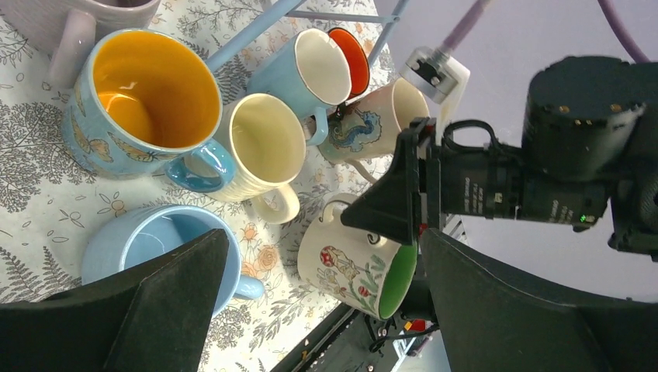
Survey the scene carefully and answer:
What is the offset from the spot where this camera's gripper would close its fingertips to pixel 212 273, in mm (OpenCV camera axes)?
(-44, 14, -20)

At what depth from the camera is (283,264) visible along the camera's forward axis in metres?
0.411

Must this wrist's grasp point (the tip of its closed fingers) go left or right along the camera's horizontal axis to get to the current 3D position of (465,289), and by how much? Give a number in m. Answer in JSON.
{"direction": "right", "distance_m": 0.044}

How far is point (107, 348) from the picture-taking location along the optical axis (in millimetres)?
68

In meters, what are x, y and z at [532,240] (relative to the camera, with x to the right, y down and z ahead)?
(0.438, 0.111, 0.717)

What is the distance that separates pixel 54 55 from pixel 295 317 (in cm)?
34.4

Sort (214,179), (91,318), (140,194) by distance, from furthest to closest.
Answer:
(140,194), (214,179), (91,318)

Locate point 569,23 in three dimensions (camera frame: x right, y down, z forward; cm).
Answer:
(39.1, -27.3, 54.1)

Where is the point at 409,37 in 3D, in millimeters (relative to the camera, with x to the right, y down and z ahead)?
(167, -324, 706)

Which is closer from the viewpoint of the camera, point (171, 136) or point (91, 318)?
point (91, 318)

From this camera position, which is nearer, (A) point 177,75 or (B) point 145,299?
(B) point 145,299

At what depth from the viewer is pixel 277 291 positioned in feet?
1.309

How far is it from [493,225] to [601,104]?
2.103ft

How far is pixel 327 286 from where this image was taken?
0.380 meters

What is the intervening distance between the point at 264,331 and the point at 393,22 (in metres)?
0.421

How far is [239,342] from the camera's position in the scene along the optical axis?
354mm

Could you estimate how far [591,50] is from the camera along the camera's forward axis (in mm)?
537

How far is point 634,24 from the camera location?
499mm

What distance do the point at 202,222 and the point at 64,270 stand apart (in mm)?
111

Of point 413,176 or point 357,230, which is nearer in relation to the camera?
point 413,176

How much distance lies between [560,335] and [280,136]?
323 millimetres

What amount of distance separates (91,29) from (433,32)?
2.023 ft

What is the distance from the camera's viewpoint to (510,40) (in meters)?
0.599

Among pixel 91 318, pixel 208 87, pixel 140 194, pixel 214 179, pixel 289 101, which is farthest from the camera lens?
pixel 289 101

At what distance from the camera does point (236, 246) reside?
0.901ft

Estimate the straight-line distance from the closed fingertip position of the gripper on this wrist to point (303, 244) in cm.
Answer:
25.0

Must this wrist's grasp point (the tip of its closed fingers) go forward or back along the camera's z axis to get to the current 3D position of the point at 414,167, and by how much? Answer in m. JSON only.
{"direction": "forward", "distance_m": 0.113}
